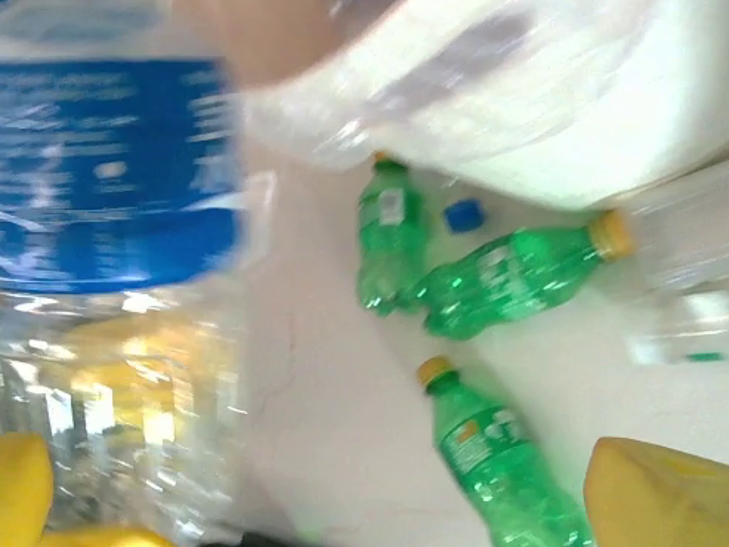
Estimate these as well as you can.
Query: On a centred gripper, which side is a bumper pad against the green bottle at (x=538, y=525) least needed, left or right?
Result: Left.
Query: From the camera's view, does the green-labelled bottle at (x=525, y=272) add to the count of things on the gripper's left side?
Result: No.
